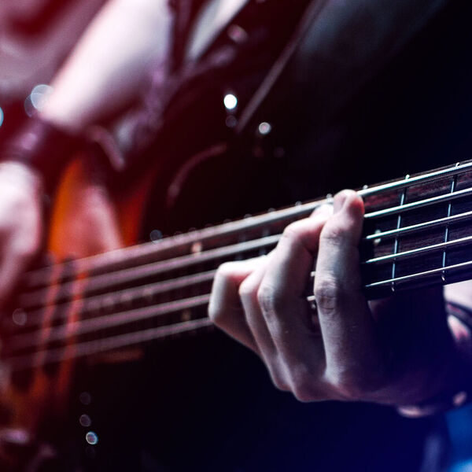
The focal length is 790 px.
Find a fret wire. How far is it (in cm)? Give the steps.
Location: (397, 236)
Endpoints: (392, 291), (407, 175)
Size in the image = √((407 - 392)² + (291 - 175)²) = 117 px
True size ≈ 5.4 cm
Distance = focal length · true size / size in the image = 790 · 5.4 / 117 = 36.5 cm
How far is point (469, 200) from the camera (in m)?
0.341
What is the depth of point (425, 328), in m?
0.399
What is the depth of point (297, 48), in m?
0.491
